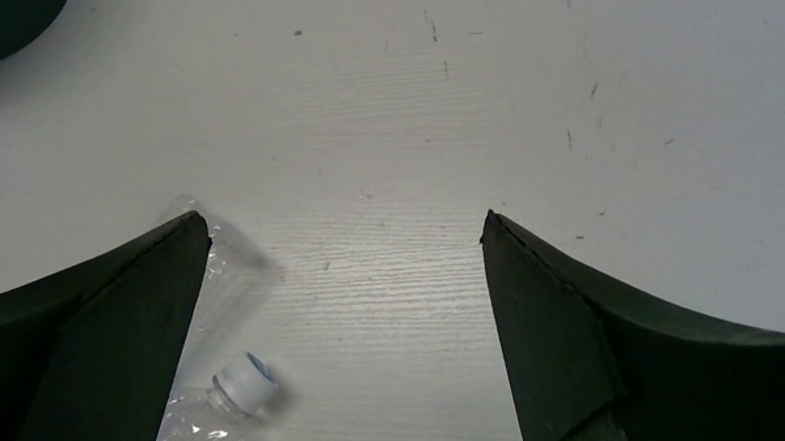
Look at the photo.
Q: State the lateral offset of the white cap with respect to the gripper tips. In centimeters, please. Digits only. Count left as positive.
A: +6.0
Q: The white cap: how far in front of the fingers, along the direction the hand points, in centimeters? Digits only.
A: 0.6
